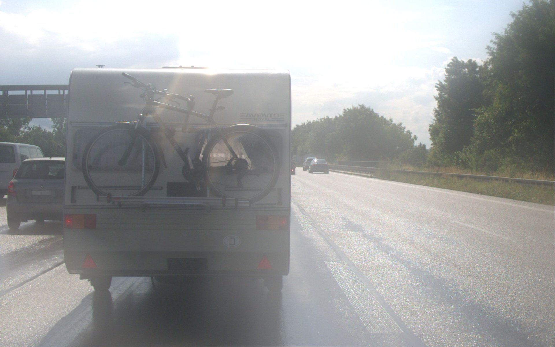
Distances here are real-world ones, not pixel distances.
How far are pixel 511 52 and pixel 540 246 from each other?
3206 centimetres

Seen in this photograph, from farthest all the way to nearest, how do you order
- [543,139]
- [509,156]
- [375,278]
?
[509,156], [543,139], [375,278]

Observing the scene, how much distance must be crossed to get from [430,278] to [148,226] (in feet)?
15.5

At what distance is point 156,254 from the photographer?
924 centimetres

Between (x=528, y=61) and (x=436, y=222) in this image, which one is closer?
(x=436, y=222)

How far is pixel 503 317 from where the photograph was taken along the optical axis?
9547 millimetres

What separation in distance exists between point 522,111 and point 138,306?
49.9m

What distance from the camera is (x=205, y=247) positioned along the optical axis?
9.25 metres

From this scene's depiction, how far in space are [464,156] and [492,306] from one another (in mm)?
56300

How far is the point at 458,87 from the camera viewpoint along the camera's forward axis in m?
70.9

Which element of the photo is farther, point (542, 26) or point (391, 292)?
point (542, 26)

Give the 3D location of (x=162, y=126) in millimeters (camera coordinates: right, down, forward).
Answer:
(-1006, -383, 8825)

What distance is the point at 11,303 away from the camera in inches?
399

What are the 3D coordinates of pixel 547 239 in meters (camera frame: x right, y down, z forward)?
(5.16, 1.30, 18.77)

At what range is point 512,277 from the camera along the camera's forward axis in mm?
12693

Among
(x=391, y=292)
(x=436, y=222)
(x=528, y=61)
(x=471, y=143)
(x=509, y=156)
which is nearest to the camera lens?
(x=391, y=292)

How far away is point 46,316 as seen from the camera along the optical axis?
9395 mm

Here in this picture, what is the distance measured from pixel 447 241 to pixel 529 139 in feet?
131

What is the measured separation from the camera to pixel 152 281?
970 centimetres

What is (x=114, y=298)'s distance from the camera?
9.19 meters

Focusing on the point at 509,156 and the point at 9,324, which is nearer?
the point at 9,324

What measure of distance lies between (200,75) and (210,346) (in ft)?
8.95

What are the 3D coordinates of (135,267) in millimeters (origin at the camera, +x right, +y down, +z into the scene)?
(-1304, 905, 9220)
